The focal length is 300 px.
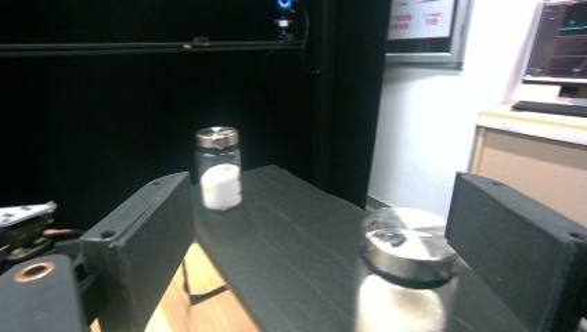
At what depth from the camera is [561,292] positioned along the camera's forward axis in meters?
0.064

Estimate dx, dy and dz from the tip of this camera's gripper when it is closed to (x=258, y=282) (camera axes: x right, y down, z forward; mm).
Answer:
(-42, 103, 169)

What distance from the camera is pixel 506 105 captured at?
4.788 ft

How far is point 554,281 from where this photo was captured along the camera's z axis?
65 mm

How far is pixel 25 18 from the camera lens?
1010 millimetres

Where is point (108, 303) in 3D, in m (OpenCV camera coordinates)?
(-0.042, 0.031, 0.068)

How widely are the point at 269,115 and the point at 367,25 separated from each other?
67.2 centimetres

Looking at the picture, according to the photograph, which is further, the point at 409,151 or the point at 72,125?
the point at 409,151

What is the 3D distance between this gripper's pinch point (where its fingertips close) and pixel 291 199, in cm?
33.5

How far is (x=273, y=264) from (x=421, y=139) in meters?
1.561

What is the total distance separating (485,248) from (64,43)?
1.409 meters

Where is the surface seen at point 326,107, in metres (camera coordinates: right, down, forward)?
(0.190, -0.338, 1.738)

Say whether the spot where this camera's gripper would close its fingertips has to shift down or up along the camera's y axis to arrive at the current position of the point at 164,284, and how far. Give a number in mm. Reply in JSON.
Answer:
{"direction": "down", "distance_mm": 26}

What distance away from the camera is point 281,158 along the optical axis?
174.5cm

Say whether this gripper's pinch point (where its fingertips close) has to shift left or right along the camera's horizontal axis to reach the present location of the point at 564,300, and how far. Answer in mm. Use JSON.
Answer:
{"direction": "right", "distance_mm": 50}

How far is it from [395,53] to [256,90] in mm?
797

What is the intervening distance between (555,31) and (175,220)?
1.934 metres

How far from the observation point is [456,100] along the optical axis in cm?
147.5

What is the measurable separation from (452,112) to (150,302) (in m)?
1.678

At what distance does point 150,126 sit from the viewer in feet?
4.294

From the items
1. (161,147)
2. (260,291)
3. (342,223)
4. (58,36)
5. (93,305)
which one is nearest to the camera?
(93,305)

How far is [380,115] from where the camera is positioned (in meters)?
1.889

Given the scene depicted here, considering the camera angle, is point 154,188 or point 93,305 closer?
point 93,305

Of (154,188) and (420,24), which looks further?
(420,24)

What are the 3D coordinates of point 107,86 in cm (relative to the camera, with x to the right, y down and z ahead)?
(-73.6, -31.5, 118.4)

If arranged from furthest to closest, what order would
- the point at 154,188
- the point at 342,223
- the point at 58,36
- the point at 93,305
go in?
the point at 58,36 → the point at 342,223 → the point at 154,188 → the point at 93,305

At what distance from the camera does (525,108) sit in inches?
54.07
